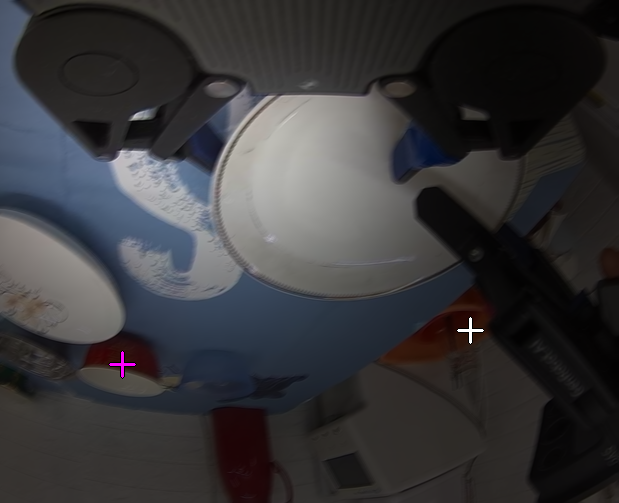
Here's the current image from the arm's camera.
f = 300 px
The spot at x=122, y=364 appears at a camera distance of 25.5 centimeters.
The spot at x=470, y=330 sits 75.0 centimeters from the camera.
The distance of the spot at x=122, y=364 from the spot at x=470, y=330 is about 82.3 centimeters.
